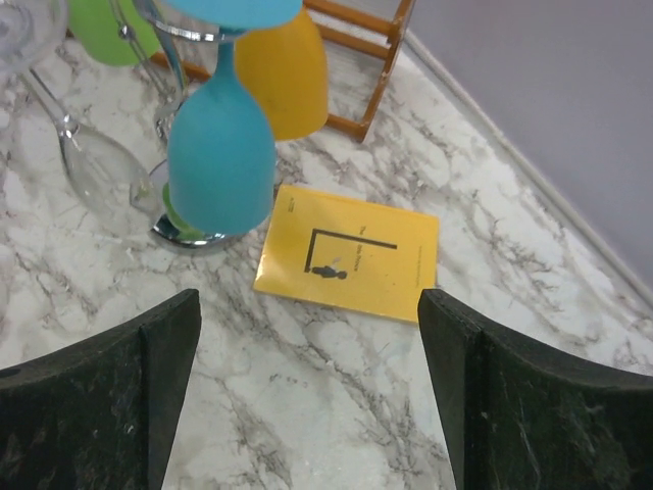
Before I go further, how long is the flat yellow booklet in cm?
21.6 cm
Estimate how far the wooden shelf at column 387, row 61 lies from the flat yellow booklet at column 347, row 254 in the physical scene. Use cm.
29.1 cm
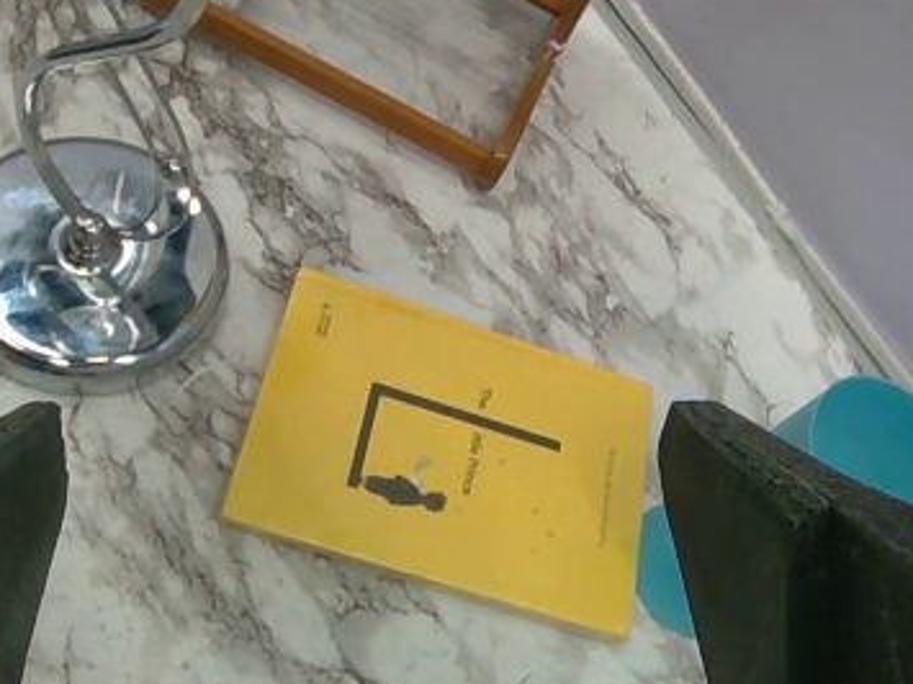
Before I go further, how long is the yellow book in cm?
21.6 cm
